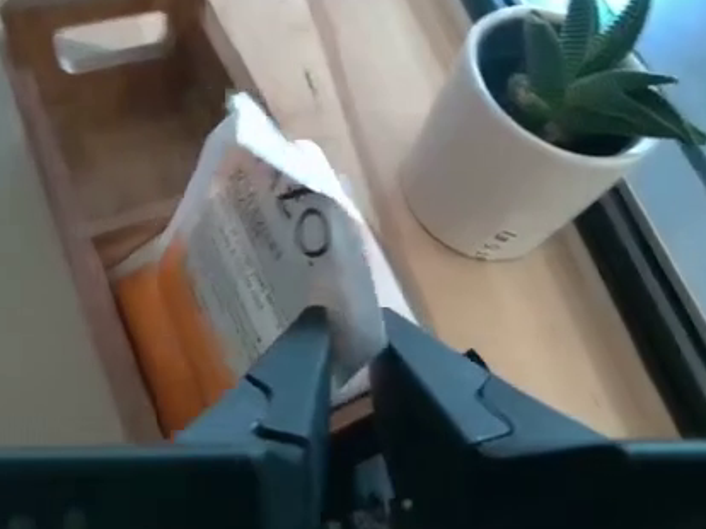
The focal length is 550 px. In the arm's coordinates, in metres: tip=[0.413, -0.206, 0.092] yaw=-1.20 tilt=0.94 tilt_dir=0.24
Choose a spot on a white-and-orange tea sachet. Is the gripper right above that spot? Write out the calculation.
White-and-orange tea sachet: pixel (260, 258)
Going straight down, the gripper lands at: (354, 326)
Offset right in the picture ≈ -0.020 m
Offset up in the picture ≈ 0.012 m
Picture right, in the arm's axes = (cos(yaw), sin(yaw)) = (cos(-1.20), sin(-1.20)) = (0.362, -0.932)
Picture up, in the arm's axes = (-sin(yaw), cos(yaw)) = (0.932, 0.362)
Move = offset right × picture right + offset up × picture up = -0.020 × (0.362, -0.932) + 0.012 × (0.932, 0.362) = (0.004, 0.023) m
New position = tip + move = (0.413, -0.206) + (0.004, 0.023) = (0.417, -0.183) m
Length of the move = √(0.004² + 0.023²) = 0.023 m
Lined up (within 0.02 m)? 0.023 ≥ 0.02, so no
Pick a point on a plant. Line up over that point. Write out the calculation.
Plant: pixel (539, 128)
Going straight down, the gripper lands at: (354, 326)
Offset right in the picture ≈ 0.075 m
Offset up in the picture ≈ 0.089 m
Picture right, in the arm's axes = (cos(yaw), sin(yaw)) = (cos(-1.20), sin(-1.20)) = (0.362, -0.932)
Picture up, in the arm's axes = (-sin(yaw), cos(yaw)) = (0.932, 0.362)
Move = offset right × picture right + offset up × picture up = 0.075 × (0.362, -0.932) + 0.089 × (0.932, 0.362) = (0.110, -0.038) m
New position = tip + move = (0.413, -0.206) + (0.110, -0.038) = (0.523, -0.244) m
Length of the move = √(0.110² + (-0.038)²) = 0.116 m
Lined up to begin with (within 0.02 m)? 0.116 ≥ 0.02, so no
